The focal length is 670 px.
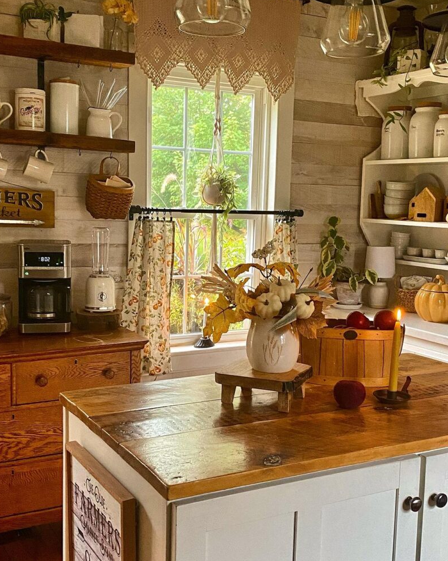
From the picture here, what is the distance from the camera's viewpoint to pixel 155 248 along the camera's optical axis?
11.4 feet

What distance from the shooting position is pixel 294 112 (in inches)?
153

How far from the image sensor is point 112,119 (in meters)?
3.34

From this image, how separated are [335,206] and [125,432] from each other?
2.78 meters

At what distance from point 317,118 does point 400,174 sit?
0.70 metres

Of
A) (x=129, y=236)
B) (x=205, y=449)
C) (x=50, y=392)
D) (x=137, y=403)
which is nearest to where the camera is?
(x=205, y=449)

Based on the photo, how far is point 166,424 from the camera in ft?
5.51

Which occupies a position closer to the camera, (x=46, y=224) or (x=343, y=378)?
(x=343, y=378)

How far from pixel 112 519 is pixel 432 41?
324cm

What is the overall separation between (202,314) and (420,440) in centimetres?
229

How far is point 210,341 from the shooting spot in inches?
147

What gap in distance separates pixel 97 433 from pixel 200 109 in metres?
2.45

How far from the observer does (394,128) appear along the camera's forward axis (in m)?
4.00

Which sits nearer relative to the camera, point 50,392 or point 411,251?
point 50,392

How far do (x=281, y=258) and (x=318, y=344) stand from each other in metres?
1.80

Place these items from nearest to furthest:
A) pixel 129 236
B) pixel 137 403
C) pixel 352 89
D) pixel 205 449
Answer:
pixel 205 449
pixel 137 403
pixel 129 236
pixel 352 89

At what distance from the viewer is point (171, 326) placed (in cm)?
375

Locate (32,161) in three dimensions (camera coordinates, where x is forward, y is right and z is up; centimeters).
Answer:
(310, -89, 55)

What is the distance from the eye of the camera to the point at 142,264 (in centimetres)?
347

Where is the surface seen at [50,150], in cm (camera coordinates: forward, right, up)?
(324, -84, 63)

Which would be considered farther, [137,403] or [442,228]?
[442,228]

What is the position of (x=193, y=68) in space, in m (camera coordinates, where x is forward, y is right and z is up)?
(3.48, -0.16, 1.10)

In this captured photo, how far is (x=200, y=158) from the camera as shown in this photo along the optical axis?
12.3 ft
